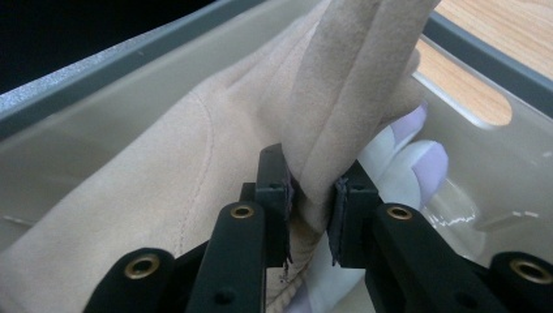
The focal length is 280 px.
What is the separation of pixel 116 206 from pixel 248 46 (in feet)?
0.42

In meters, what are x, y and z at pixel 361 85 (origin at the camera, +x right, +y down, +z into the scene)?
(0.020, -0.017, 0.067)

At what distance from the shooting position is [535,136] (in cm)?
12.4

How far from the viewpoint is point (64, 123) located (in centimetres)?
15.5

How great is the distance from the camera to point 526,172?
0.14 m

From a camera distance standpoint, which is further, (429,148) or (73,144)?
(73,144)

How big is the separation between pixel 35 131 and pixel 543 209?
0.839 ft

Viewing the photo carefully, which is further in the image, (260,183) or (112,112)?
(112,112)

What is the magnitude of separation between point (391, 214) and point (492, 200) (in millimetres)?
130

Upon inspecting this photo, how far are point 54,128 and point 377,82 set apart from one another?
0.554ft

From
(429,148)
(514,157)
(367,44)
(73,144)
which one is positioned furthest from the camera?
(73,144)

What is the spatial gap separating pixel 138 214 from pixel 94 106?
9.4 centimetres

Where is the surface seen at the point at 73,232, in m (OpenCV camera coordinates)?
(-0.071, 0.027, 0.099)

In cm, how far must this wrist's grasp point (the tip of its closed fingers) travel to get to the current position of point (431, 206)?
11.3

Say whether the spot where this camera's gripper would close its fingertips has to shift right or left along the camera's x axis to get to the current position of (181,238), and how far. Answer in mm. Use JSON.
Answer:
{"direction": "left", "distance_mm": 40}

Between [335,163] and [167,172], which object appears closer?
[335,163]

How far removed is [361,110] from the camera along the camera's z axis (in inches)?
2.75

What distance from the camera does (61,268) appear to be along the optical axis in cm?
9.5

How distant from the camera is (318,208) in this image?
8.5 cm

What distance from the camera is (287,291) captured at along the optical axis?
0.288ft

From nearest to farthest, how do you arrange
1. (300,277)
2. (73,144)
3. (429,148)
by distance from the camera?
(300,277) < (429,148) < (73,144)

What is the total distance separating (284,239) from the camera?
0.248 ft

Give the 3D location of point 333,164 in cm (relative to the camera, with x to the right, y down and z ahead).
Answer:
(1.6, 0.2, 7.7)

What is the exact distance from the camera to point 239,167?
0.10 meters

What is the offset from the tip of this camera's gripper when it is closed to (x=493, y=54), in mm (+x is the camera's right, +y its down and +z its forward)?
(84, -50, 8)

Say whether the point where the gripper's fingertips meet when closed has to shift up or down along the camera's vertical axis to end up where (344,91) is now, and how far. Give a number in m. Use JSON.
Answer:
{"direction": "up", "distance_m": 0.022}
